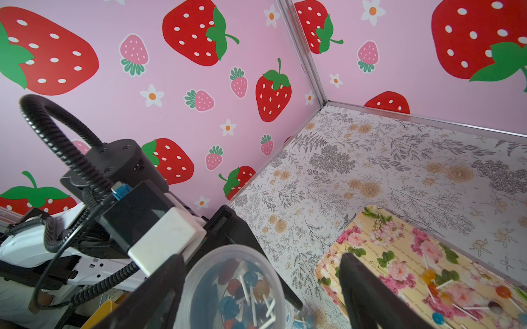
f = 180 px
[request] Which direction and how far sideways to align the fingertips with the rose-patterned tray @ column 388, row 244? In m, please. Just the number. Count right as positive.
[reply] 0.27
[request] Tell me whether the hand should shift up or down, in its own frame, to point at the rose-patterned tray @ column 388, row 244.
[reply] down
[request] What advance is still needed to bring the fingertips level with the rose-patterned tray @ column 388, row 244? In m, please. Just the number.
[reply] 0.22
